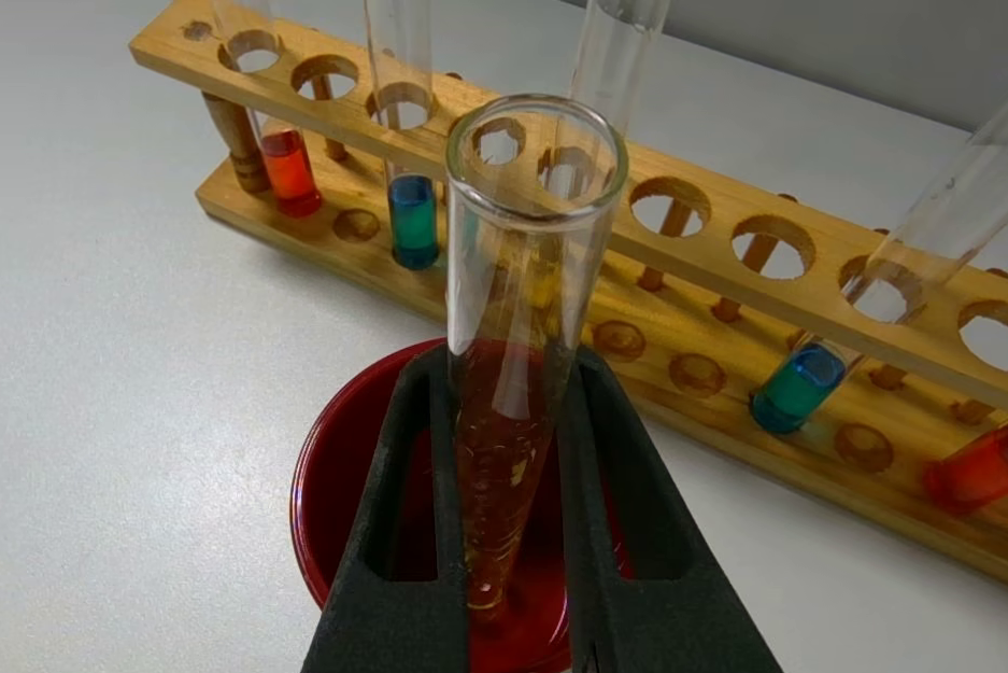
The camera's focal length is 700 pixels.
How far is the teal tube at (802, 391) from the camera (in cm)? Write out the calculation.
Physical span ~ 1.7 cm
Edge pixels: (778, 370), (818, 406)
Span in pixels = sqrt((818 - 778)**2 + (406 - 370)**2) = 54 px
Depth = focal length * physical span / span in pixels = 700 * 1.7 / 54 = 22.0 cm
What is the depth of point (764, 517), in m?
0.243
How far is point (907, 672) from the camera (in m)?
0.219
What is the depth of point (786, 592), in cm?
23.1
